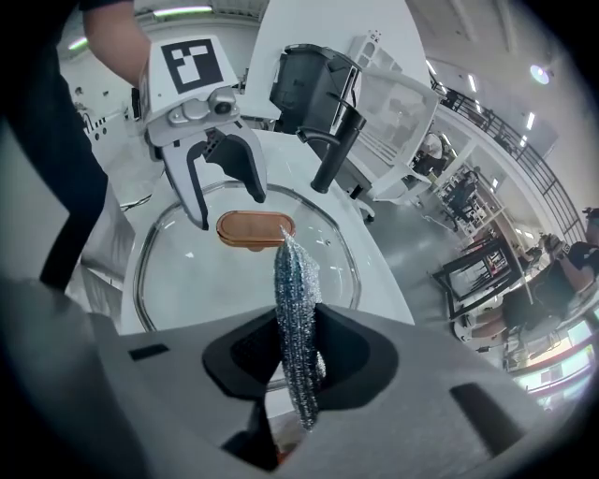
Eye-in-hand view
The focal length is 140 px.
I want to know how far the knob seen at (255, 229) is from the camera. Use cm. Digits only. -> 12.5
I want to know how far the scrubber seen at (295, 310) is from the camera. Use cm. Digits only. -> 7.8
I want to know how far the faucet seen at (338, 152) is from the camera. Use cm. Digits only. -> 24.8
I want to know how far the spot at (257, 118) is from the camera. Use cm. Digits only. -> 69.7
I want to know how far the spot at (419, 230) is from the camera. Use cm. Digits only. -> 152.2
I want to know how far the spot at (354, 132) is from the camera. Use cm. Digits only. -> 21.5
